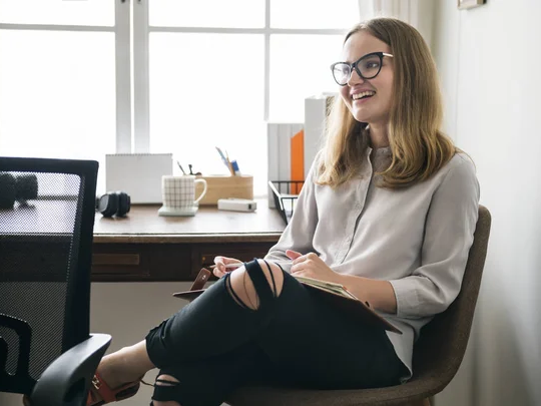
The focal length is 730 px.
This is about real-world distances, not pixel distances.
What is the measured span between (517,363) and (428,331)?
0.29 meters

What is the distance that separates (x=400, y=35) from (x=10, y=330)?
992mm

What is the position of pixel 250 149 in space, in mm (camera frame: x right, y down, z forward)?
(-67, -181, 2489)

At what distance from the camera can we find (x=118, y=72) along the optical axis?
7.93ft

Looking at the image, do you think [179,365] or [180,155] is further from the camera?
[180,155]

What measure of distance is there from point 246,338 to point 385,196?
455mm

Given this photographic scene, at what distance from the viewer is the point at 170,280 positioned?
1.83 meters

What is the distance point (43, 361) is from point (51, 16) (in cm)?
147

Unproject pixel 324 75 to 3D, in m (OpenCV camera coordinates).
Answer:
(0.18, -0.43, 2.49)

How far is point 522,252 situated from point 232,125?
115cm

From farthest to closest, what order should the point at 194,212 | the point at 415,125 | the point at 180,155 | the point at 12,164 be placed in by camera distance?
1. the point at 180,155
2. the point at 194,212
3. the point at 415,125
4. the point at 12,164

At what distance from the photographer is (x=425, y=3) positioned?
2.30m

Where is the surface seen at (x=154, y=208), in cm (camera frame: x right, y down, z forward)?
(-36, 2, 226)

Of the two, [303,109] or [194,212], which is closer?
[194,212]

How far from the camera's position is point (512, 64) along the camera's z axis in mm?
1686

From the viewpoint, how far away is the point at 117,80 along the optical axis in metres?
2.42

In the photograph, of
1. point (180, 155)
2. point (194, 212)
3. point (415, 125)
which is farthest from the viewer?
point (180, 155)

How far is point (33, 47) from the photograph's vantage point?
240cm

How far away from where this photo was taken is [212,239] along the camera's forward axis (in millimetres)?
1781

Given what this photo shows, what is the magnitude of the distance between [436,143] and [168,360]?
71 centimetres

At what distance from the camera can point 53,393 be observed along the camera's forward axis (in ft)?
3.13

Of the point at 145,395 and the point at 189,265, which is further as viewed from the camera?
the point at 145,395

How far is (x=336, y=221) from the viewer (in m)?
1.65
